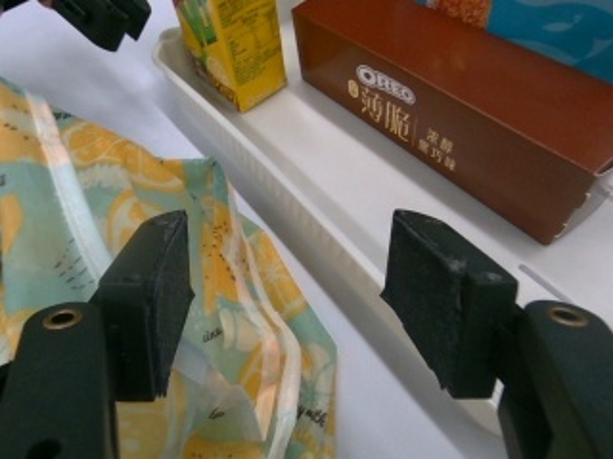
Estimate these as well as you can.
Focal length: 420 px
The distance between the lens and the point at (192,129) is 0.28 metres.
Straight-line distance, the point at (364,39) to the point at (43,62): 0.30 metres.
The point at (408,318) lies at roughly 0.10 metres from the camera.
